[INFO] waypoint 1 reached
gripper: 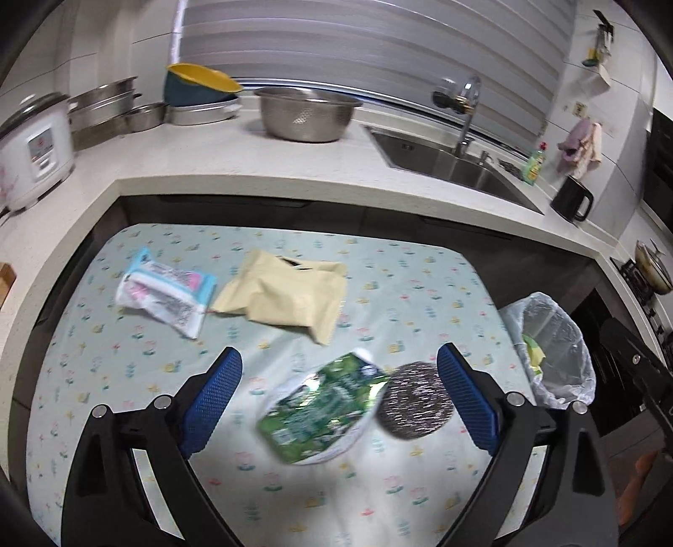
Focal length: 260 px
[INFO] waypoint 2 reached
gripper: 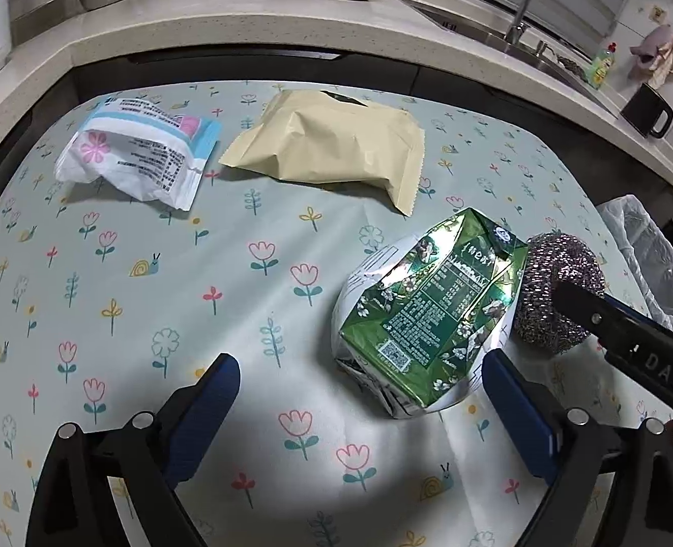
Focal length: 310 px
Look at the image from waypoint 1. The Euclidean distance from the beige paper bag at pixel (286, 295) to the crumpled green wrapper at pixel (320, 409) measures 12.4 centimetres.
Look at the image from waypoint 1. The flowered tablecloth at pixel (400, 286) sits 36.2 centimetres from the camera.
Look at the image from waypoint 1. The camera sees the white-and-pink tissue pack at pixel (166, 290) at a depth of 23.3 centimetres.
